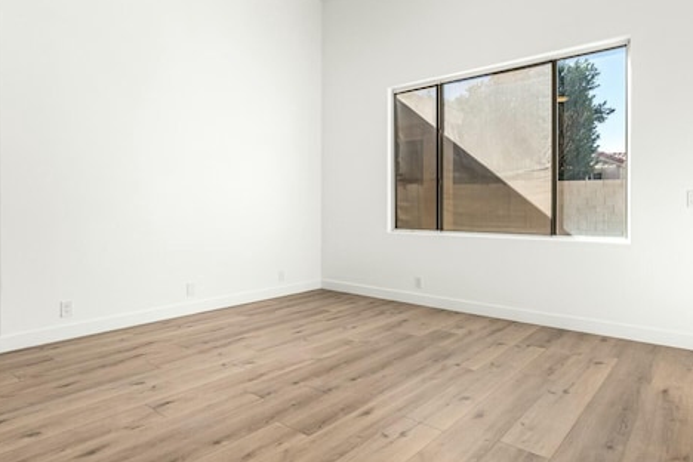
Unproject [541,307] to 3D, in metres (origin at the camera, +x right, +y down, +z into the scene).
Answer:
(1.83, 0.71, 4.25)

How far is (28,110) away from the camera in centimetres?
367

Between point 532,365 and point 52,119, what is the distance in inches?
164

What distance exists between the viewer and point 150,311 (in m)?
4.46

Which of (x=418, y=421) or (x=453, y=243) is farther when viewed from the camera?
(x=453, y=243)

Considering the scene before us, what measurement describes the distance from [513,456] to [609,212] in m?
2.69

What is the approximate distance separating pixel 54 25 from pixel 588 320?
16.7 ft

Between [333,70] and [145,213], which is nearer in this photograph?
[145,213]

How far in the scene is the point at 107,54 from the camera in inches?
159

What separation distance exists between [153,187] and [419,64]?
3.09 metres

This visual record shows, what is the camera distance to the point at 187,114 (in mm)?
4648

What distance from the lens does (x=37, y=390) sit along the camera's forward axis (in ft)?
9.66

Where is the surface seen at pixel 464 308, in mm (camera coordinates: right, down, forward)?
(1237, 807, 4771)

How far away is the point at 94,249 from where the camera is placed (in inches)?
161

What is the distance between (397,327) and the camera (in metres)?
4.26

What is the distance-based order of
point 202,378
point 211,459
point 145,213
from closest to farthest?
point 211,459, point 202,378, point 145,213

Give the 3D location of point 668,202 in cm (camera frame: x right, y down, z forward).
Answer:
(257, -23, 353)

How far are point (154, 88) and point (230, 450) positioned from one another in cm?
347

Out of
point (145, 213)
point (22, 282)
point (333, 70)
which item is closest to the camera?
point (22, 282)

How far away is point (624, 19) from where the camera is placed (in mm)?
3642

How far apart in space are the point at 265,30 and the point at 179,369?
3.87m

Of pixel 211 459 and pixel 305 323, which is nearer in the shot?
pixel 211 459

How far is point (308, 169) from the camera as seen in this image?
19.3ft
